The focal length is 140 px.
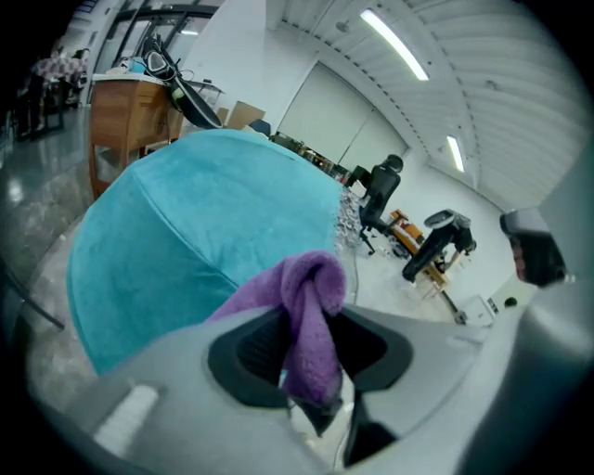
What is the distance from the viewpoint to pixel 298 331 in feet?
0.257

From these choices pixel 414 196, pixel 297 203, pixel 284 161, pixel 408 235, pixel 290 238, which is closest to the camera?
pixel 290 238

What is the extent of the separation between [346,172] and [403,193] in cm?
237.4

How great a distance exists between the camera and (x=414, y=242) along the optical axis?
130.75 inches

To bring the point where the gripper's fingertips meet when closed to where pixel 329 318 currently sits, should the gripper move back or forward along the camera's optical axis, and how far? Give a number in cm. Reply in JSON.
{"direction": "back", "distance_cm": 3.4}

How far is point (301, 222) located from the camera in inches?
7.47

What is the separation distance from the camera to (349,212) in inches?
10.63

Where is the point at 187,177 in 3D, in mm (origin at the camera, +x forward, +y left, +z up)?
(143, 149, 74)

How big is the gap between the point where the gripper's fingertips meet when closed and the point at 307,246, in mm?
77

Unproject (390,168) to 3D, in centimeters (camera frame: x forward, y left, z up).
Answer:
(129.5, -93.4, 72.5)

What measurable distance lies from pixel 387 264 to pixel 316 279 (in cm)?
235.0

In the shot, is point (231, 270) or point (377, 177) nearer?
point (231, 270)

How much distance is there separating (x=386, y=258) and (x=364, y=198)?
1192 mm

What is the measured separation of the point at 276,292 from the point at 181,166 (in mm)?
210

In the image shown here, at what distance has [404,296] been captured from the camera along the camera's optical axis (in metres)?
1.545

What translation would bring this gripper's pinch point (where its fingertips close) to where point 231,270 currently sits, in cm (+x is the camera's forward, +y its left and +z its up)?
(0.9, 7.5, 2.1)

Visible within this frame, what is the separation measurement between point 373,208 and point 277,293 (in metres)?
1.712

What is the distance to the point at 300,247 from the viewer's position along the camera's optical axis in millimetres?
169

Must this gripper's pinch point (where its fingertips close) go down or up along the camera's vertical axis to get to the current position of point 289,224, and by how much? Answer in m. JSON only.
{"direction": "up", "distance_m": 0.066}

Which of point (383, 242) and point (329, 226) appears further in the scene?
point (383, 242)

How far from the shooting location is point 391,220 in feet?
14.224

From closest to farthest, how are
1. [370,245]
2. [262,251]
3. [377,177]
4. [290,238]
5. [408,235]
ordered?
[262,251]
[290,238]
[377,177]
[370,245]
[408,235]

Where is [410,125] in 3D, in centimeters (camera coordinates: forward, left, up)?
(268.7, -293.4, 302.0)

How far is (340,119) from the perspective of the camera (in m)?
2.665

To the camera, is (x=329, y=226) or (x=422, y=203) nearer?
(x=329, y=226)

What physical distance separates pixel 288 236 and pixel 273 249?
2.7cm

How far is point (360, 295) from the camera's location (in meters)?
1.196
